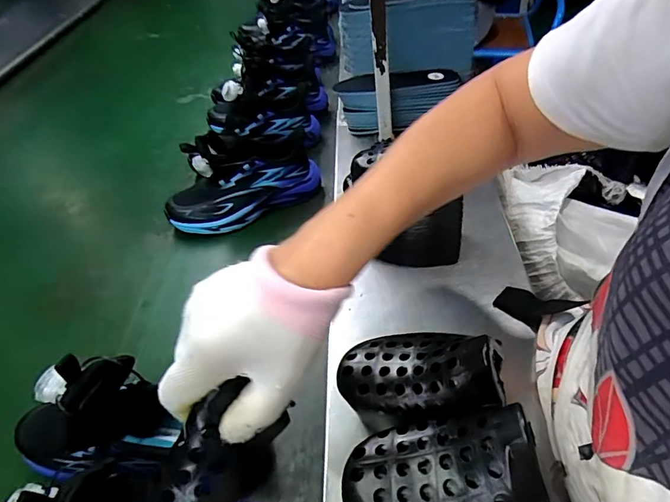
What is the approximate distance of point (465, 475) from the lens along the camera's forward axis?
253 mm

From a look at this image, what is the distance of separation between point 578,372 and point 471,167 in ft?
0.641

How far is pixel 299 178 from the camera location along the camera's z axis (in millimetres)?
671

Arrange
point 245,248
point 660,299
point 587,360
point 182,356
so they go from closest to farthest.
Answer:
point 660,299
point 182,356
point 587,360
point 245,248

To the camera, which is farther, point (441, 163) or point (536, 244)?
point (536, 244)

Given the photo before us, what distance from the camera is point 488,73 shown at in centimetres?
33.1

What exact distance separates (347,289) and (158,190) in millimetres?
582

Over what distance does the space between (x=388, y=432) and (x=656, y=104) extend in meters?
0.261

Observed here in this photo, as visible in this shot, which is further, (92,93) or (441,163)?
(92,93)

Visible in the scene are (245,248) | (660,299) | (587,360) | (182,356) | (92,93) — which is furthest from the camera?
(92,93)

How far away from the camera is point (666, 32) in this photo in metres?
0.203

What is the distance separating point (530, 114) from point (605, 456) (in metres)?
0.239

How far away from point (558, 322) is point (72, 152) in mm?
1158

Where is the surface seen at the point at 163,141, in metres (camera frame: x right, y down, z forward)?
(-0.300, -0.195, 0.847)

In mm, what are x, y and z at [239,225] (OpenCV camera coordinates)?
(-131, -35, 659)

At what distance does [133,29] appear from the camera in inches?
47.54

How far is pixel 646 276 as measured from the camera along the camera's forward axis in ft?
0.619

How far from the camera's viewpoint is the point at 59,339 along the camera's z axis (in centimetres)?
55.8

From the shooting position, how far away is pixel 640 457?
210 millimetres

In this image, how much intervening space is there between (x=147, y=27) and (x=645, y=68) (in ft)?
4.289

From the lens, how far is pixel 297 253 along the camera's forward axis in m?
0.264

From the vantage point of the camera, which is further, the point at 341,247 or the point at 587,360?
the point at 587,360

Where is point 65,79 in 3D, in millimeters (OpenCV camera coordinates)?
(-587, -379, 1088)
